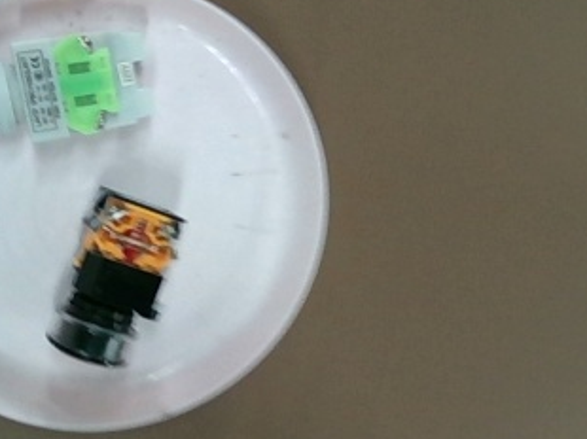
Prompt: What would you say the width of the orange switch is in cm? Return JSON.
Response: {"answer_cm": 3.4}

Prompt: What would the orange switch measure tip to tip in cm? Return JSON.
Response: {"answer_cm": 6.8}

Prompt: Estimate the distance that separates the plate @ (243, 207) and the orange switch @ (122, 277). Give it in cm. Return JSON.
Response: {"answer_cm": 6.8}

